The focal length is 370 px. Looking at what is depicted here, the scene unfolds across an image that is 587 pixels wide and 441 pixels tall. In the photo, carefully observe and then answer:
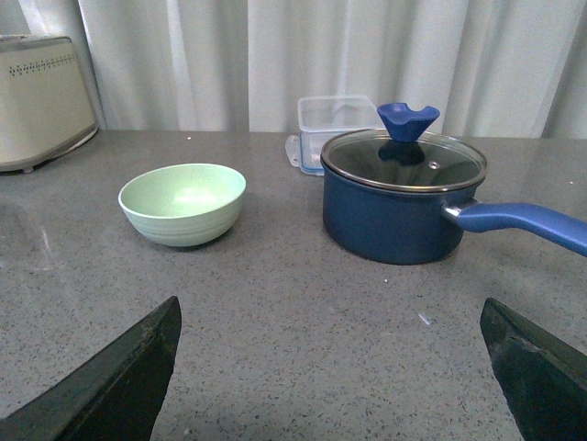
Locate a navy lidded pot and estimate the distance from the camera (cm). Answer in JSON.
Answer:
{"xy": [399, 207], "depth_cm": 32.6}

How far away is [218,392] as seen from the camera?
245mm

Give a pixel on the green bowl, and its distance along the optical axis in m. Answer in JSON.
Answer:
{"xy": [182, 205], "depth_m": 0.446}

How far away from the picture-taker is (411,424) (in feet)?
0.739

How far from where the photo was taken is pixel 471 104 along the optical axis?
2.375 ft

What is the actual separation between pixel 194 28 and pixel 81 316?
21.61 inches

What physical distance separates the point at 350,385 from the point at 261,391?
0.061 metres

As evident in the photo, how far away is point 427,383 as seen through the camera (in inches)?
9.84

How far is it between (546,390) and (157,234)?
338mm

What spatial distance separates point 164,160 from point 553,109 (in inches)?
29.97

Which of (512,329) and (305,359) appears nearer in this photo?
(512,329)

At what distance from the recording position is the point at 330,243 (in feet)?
1.309

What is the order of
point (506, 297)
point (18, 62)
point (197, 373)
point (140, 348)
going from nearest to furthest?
point (140, 348) → point (197, 373) → point (506, 297) → point (18, 62)

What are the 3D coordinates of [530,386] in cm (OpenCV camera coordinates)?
(5.3, 3.6, 8.1)

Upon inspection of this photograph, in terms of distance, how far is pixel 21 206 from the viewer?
48.0 cm

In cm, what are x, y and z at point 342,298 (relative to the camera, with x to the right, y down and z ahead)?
(4.3, 6.5, 32.4)

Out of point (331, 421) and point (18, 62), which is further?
point (18, 62)

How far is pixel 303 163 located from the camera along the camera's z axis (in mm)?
565

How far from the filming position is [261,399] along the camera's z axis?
24.1 cm

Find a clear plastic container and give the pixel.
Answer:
(335, 114)
